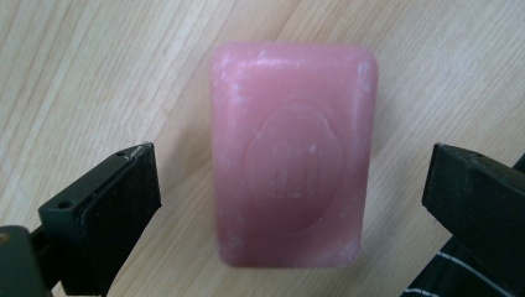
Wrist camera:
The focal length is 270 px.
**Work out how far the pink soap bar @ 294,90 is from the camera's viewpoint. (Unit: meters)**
about 0.079 m

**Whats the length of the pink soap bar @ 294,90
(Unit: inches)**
about 2.8 in

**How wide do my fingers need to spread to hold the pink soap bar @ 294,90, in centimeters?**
about 5.0 cm

